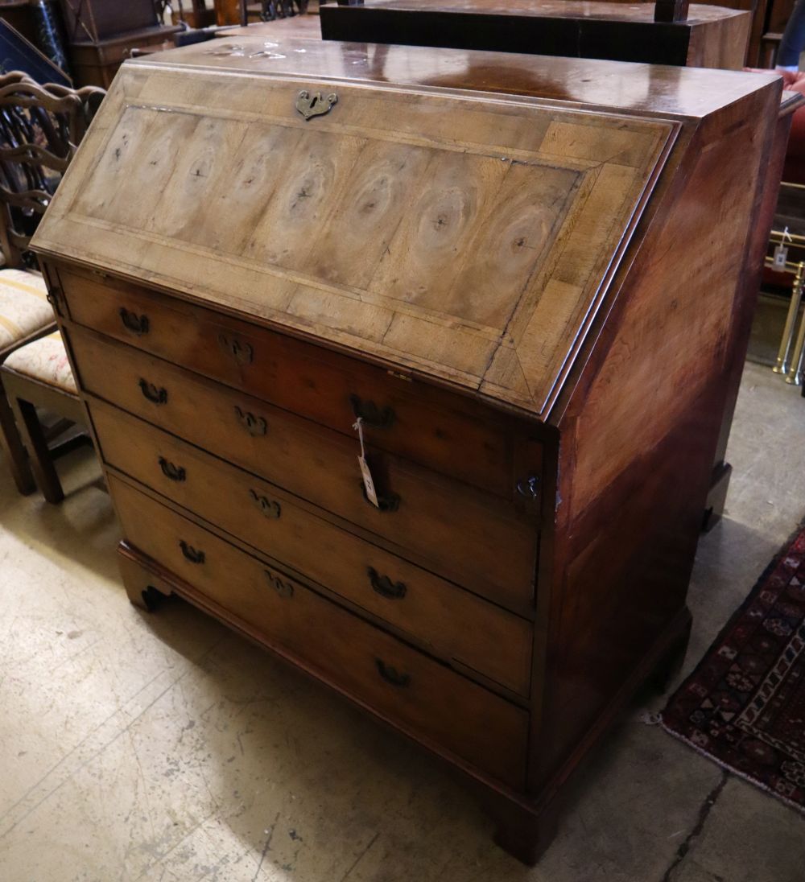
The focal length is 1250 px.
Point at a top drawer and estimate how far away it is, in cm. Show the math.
Location: (305, 380)
Edges: (62, 285), (538, 468)
Size in pixels = √((538 − 62)² + (468 − 285)²) = 510 px
Real size ≈ 71.7 cm
Depth = focal length × real size / size in pixels = 1250 × 71.7 / 510 = 175.7 cm
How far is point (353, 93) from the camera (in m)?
1.794
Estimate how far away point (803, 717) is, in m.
2.207
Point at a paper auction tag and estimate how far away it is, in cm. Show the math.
Location: (365, 467)
Edges: (358, 416), (375, 507)
Size in pixels = √((375 − 358)² + (507 − 416)²) = 93 px
Real size ≈ 12.9 cm
Depth = focal length × real size / size in pixels = 1250 × 12.9 / 93 = 173.4 cm
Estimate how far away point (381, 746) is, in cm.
221.5
